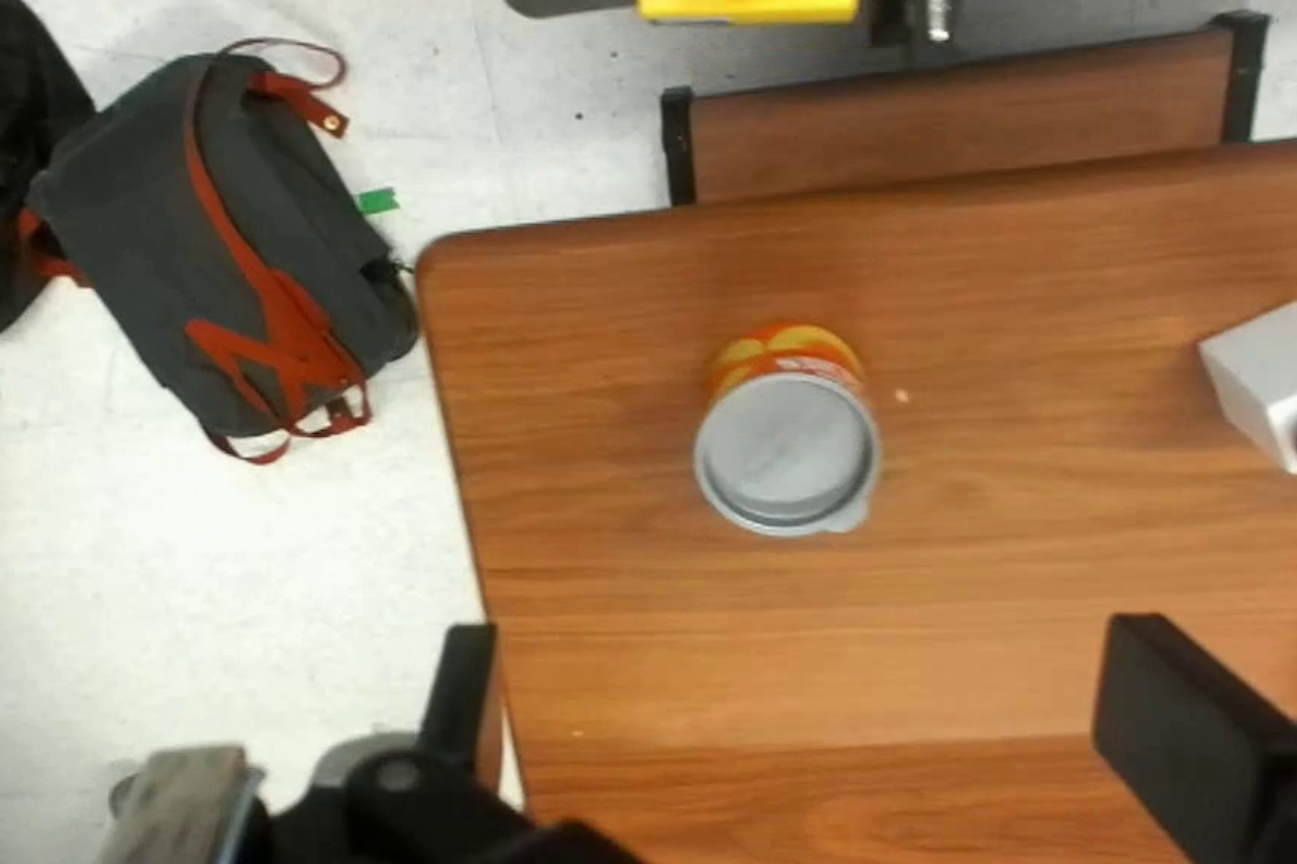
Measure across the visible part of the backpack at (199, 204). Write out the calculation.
Real size ≈ 38.1 cm
Edge pixels: (161, 70), (264, 432)
Size in the image = √((264 - 161)² + (432 - 70)²) = 376 px
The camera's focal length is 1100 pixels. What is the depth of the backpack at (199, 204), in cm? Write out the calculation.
Depth = focal length × real size / size in the image = 1100 × 38.1 / 376 = 111.5 cm
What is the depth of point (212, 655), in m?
1.56
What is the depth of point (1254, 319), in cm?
40.6
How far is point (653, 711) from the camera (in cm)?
54.6
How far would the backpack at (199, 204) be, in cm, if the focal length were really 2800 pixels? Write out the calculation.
Depth = focal length × real size / size in the image = 2800 × 38.1 / 376 = 283.7 cm
